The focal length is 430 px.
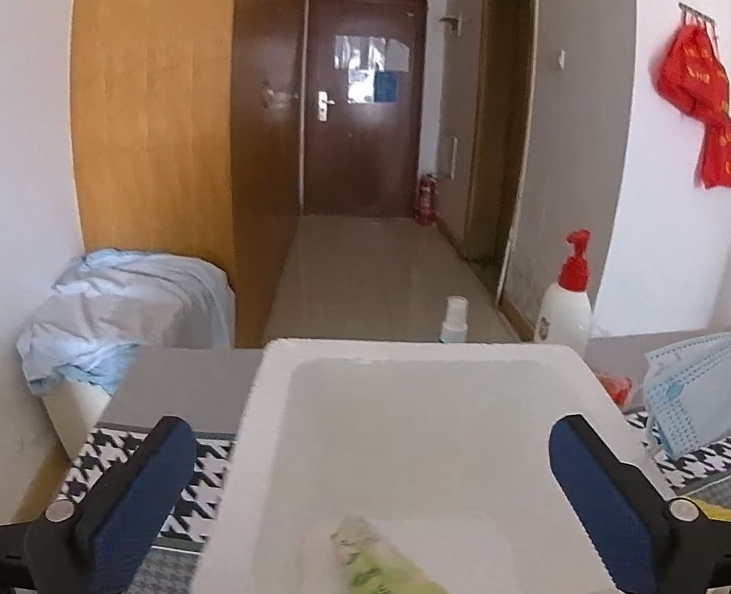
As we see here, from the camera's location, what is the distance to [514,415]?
238 millimetres

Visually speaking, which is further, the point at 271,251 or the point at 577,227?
the point at 271,251

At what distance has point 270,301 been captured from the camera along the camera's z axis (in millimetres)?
2205

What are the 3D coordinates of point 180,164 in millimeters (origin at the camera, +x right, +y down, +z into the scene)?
(-585, -417, 1221)

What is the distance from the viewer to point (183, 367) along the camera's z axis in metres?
0.47

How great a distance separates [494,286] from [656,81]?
5.135 ft

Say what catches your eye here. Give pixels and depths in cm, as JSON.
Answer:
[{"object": "green tissue pack", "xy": [392, 579], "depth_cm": 20.6}, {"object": "white foam box", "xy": [256, 513], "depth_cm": 13.0}]

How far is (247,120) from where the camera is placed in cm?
142.8

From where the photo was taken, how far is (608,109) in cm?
123.5

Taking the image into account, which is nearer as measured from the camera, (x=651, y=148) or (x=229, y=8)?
(x=229, y=8)

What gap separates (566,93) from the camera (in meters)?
1.51

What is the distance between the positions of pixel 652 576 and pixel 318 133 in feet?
12.56

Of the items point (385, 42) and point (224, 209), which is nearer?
point (224, 209)

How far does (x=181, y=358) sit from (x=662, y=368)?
0.50 m

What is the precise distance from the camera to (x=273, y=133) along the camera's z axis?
2.02m

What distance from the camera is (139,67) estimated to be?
1.07 metres

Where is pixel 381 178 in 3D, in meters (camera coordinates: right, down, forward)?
(0.146, -1.063, 3.766)

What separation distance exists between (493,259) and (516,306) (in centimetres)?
68.6
